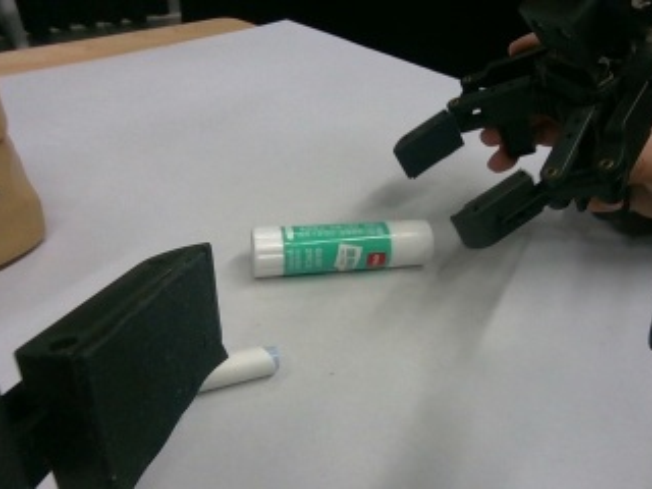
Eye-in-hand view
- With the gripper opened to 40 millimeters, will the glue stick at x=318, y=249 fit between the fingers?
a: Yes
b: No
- a
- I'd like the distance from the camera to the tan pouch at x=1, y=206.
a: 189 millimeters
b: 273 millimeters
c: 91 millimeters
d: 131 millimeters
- a
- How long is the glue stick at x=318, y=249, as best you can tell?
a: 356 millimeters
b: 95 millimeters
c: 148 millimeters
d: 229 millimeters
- b
